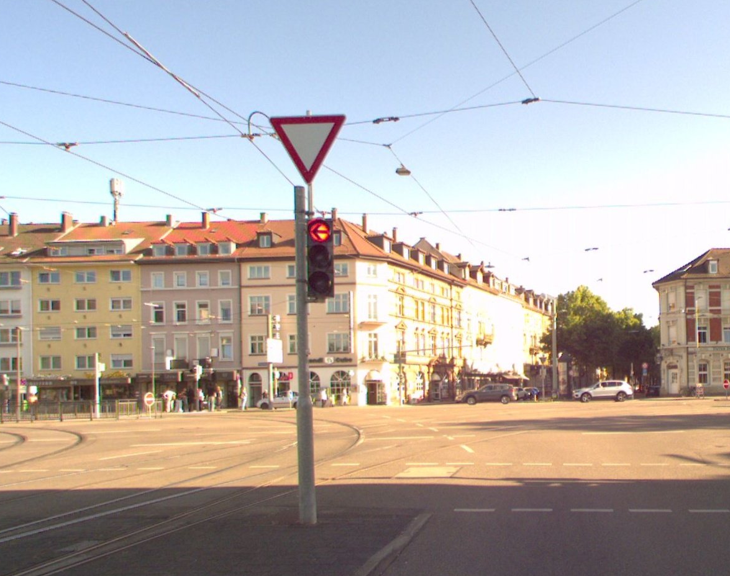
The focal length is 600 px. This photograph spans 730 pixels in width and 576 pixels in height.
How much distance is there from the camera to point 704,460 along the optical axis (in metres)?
9.53

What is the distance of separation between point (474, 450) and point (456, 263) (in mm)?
69104

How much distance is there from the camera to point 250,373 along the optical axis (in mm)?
63363

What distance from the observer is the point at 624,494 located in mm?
6986

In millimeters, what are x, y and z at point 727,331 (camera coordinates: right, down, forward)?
(35171, 3545, 52421)

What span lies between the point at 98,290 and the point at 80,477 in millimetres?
60678

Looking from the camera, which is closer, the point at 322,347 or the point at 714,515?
the point at 714,515

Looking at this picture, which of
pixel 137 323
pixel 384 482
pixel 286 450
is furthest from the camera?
pixel 137 323

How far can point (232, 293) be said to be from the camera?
64839 millimetres

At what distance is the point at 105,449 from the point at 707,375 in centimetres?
5058

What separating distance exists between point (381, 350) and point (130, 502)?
52.6m

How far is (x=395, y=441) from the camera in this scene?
50.5 feet

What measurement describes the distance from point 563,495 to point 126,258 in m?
65.7

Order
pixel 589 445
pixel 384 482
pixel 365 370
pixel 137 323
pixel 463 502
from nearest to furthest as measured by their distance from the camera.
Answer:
pixel 463 502 → pixel 384 482 → pixel 589 445 → pixel 365 370 → pixel 137 323

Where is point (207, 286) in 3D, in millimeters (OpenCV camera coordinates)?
(-14081, 218, 65779)

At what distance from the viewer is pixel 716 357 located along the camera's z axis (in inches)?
1966

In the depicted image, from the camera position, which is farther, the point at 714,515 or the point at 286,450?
the point at 286,450

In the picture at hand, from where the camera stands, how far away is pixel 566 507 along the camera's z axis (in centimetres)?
657

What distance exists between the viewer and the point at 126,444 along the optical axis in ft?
59.9

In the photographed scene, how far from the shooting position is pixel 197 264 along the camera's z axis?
66.3 metres

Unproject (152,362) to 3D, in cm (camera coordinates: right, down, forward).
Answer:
(-1931, 754, 6618)

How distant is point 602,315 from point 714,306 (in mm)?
15747

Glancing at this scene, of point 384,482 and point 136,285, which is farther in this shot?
point 136,285
